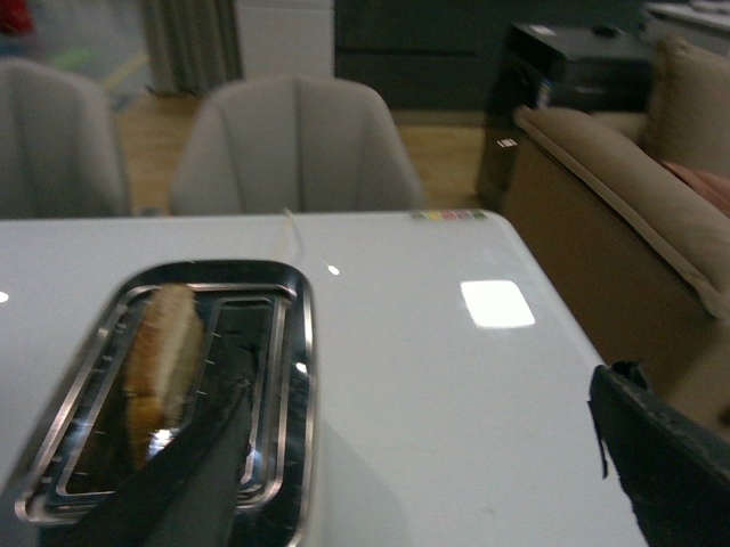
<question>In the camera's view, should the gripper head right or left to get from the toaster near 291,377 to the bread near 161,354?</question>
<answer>left</answer>
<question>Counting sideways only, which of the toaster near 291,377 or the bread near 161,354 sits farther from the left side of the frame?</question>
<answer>the toaster</answer>
